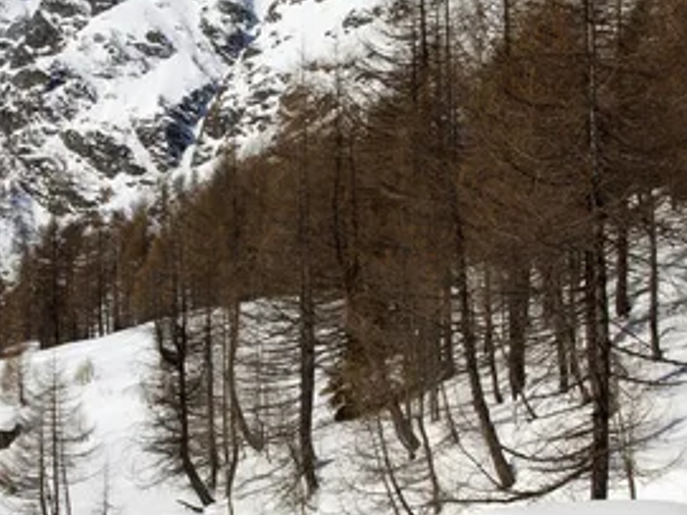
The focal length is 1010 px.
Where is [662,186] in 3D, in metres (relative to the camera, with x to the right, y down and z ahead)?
(3.54, -0.77, 12.10)

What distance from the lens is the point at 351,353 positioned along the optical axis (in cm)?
2559

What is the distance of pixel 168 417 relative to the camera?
33.4m

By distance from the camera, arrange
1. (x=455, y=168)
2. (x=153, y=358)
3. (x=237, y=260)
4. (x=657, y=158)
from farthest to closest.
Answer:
(x=153, y=358), (x=237, y=260), (x=455, y=168), (x=657, y=158)

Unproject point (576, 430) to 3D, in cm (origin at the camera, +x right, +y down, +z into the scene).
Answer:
(253, 191, 1149)

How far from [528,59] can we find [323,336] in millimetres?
14787

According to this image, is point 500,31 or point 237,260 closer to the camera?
point 500,31

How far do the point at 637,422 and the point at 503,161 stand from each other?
4.28m

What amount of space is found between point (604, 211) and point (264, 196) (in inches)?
787

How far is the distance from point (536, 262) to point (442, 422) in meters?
13.5

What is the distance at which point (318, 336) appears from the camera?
2676cm

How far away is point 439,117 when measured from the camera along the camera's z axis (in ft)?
66.6

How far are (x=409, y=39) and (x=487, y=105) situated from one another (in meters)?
8.92

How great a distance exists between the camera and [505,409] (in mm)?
24459

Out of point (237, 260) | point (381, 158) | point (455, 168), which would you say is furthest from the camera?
point (237, 260)

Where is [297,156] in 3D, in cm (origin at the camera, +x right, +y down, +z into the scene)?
(-117, -252, 2566)

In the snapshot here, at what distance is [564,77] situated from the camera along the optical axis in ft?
38.8

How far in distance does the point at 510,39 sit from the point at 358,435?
39.8 feet

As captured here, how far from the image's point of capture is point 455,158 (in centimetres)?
1861

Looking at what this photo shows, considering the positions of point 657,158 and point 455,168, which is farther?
point 455,168

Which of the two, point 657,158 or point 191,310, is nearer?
point 657,158

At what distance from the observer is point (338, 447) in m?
28.3

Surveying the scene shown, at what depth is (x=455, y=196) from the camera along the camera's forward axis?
1800cm
